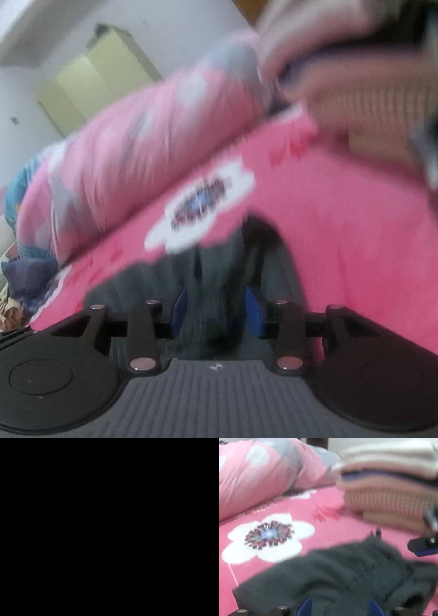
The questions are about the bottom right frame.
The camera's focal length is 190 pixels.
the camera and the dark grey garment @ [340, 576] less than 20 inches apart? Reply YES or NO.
YES
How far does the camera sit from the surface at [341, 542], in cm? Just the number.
42.2
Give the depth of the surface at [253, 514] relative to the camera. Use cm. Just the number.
57.4
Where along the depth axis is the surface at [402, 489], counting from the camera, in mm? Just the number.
452
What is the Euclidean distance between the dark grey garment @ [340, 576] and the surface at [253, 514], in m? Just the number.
0.453
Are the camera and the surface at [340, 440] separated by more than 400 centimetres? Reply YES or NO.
NO
